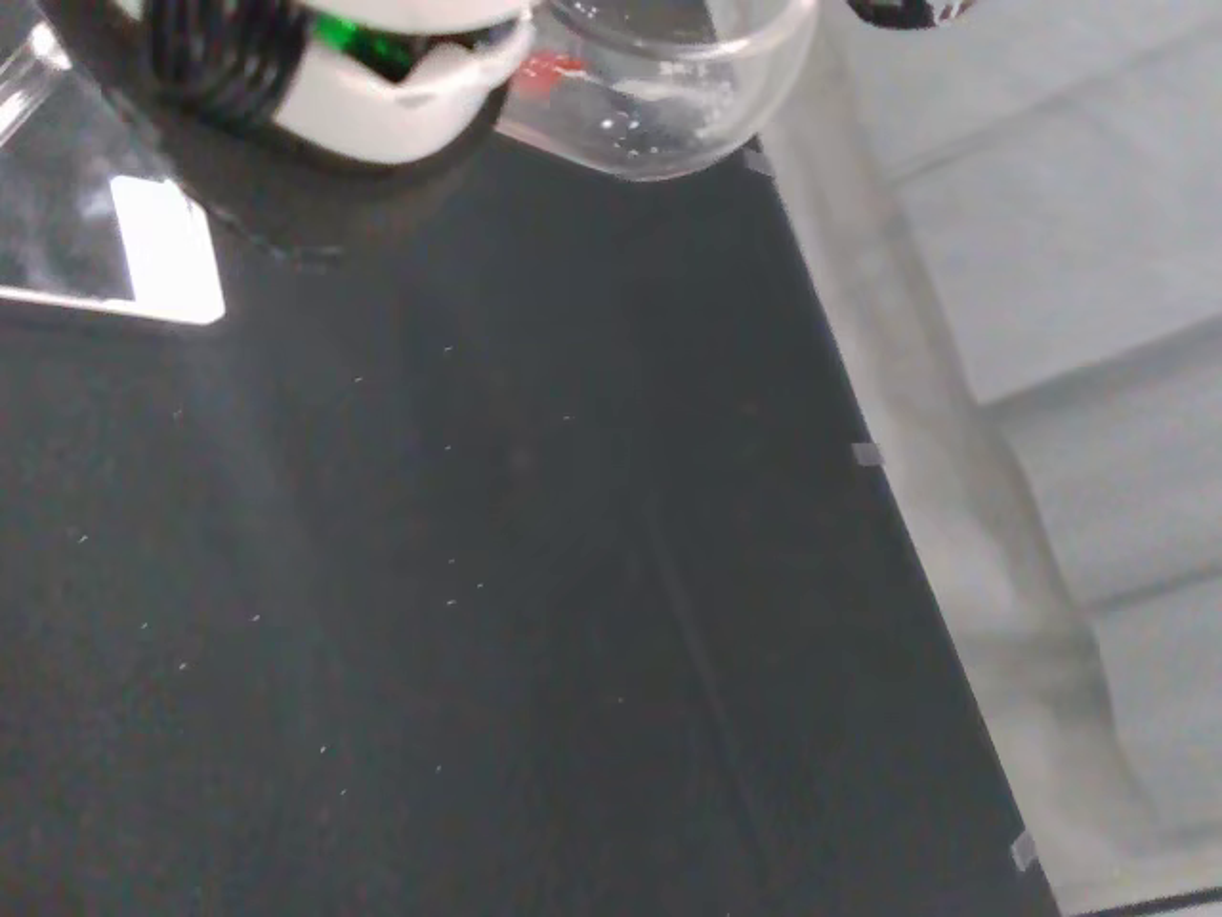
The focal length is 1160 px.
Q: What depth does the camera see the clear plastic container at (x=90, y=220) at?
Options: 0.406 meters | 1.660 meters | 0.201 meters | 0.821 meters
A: 0.406 meters
